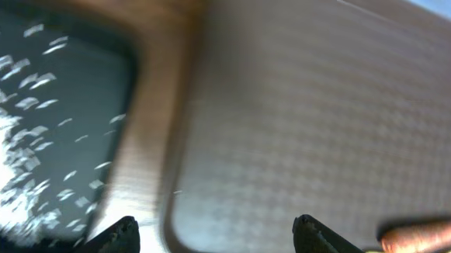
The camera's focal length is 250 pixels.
**Question:** Are my fingertips within 50 centimetres of the carrot at (x=422, y=234)?
**Answer:** yes

